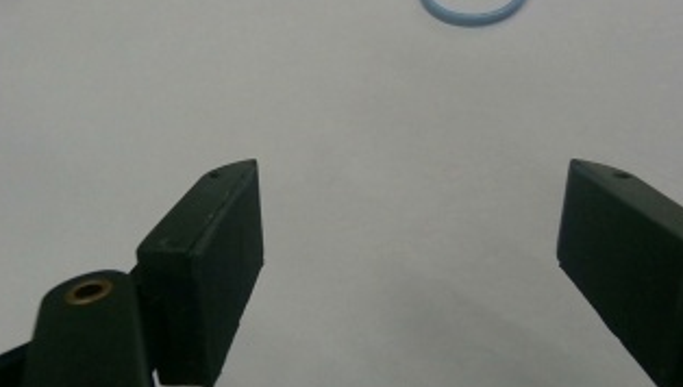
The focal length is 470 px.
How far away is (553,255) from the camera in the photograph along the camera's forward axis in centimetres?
15.3

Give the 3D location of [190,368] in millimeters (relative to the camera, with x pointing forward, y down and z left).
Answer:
(71, 25, 22)

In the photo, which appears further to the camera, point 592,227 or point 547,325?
point 547,325

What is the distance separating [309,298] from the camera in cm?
16.2

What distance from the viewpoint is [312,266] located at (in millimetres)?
167

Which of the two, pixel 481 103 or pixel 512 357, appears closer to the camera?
pixel 512 357

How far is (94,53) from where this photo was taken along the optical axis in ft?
0.77

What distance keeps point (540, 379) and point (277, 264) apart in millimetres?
92

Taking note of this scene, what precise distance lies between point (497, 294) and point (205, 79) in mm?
153

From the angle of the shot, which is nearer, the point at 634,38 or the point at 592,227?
the point at 592,227

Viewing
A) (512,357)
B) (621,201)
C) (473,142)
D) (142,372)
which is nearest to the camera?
(142,372)

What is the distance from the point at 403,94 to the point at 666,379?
0.14 meters

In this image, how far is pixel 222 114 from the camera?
0.20 m

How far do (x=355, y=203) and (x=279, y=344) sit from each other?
55 millimetres

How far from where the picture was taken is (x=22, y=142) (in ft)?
0.71

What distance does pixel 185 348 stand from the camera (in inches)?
2.75

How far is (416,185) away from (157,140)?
0.11m

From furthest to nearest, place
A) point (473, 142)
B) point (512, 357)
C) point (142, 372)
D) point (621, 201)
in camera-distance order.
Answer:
point (473, 142)
point (512, 357)
point (621, 201)
point (142, 372)

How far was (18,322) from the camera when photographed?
0.582ft

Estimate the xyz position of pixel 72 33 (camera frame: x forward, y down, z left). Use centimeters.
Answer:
(24.4, -8.2, 13.7)

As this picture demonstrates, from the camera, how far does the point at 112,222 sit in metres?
0.19

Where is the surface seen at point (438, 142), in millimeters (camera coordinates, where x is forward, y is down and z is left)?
(180, -20, -37)

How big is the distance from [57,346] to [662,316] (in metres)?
0.08
